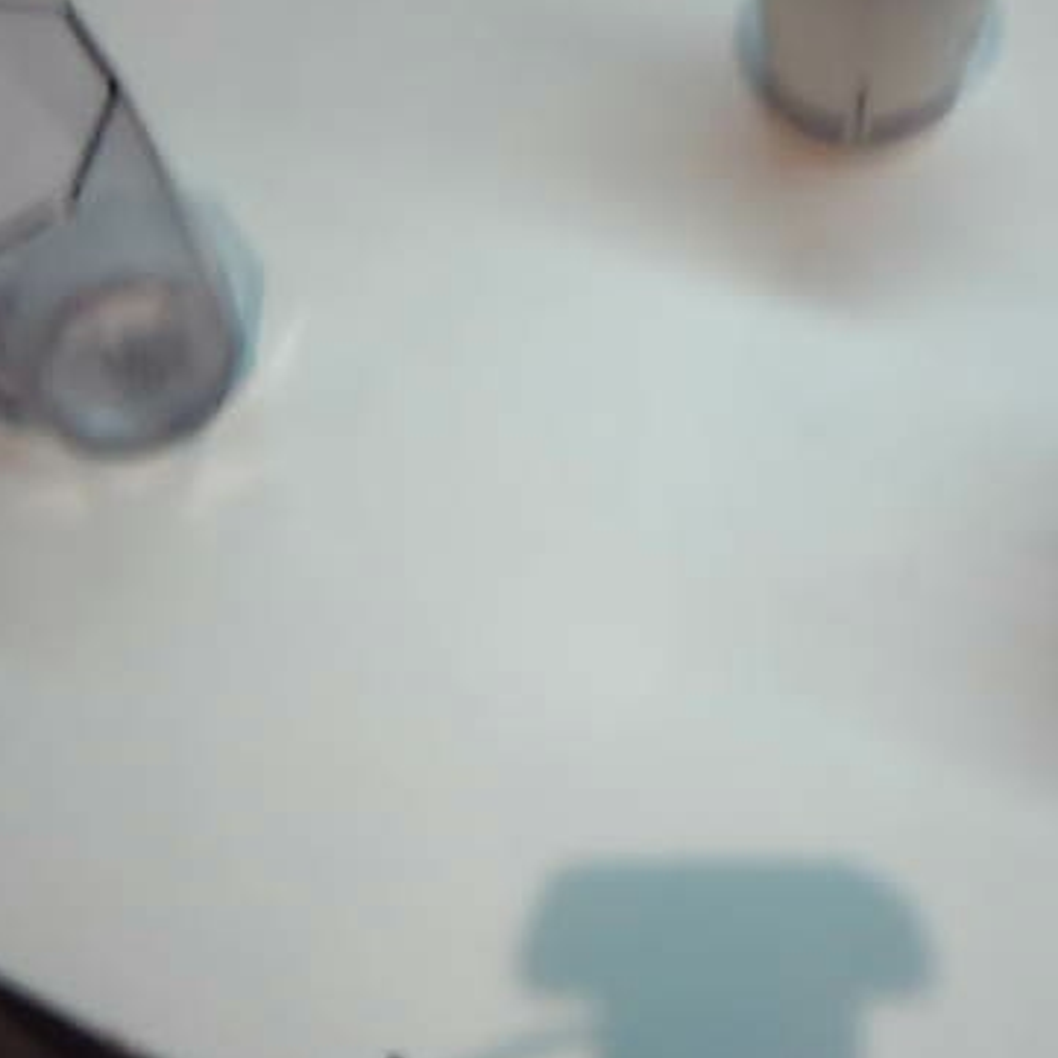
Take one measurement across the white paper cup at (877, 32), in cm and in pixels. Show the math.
Actual span: about 5.6 cm
Edge pixels: (757, 32), (980, 32)
Span in the image = 980 - 757 = 223 px
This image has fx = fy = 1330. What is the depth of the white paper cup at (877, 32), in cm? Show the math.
Distance = focal length * actual span / span in the image = 1330 * 5.6 / 223 = 33.4 cm
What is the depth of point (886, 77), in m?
0.340
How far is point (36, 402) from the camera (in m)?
0.338
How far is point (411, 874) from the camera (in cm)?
32.2
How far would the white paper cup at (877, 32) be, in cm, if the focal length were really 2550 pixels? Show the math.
Distance = focal length * actual span / span in the image = 2550 * 5.6 / 223 = 64.0 cm
